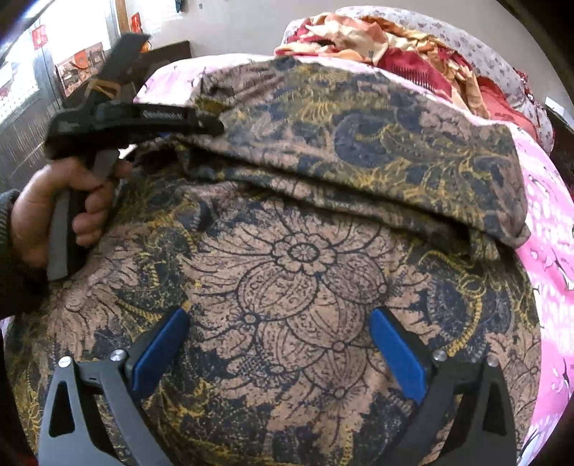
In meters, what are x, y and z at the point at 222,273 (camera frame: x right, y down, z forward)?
(-0.031, 0.016, 0.121)

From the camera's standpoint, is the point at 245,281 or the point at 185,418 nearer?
the point at 185,418

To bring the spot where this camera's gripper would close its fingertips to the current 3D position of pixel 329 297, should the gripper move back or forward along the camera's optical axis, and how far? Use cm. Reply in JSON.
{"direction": "back", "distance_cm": 1.9}

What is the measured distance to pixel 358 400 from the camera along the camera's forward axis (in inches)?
3.09

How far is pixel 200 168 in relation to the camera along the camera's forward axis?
0.17 metres

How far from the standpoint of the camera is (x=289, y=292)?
4.44 inches

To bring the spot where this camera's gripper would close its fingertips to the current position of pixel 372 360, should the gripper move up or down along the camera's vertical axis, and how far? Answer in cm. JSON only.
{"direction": "down", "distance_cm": 2.0}

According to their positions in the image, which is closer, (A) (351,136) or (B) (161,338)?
(B) (161,338)

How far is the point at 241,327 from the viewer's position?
103 millimetres

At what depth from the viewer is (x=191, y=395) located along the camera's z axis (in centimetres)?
8.1

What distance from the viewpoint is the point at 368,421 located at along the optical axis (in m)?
0.07

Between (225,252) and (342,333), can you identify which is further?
(225,252)

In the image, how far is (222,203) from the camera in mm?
143

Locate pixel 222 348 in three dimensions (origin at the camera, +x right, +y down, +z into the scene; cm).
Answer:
(-2.7, 5.1, 9.6)

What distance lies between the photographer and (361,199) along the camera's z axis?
14.0 centimetres

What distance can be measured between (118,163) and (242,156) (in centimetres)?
11.1

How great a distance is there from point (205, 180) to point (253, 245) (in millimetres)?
76

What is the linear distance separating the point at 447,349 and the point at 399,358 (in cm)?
5.1

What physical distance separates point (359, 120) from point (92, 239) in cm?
27.2

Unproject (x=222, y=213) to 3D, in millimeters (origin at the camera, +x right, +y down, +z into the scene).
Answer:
(-36, -21, 140)

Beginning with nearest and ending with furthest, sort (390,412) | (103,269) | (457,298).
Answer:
(390,412) < (457,298) < (103,269)

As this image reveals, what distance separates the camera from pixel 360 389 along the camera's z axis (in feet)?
0.27

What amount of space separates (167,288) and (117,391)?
0.08 m

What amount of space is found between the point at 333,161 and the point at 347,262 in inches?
3.24

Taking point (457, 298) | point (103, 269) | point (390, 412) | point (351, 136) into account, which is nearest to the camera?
point (390, 412)

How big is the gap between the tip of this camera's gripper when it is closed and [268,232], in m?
0.04

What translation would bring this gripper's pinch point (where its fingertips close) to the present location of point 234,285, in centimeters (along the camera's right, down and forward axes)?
(-2.5, -1.4, -1.3)
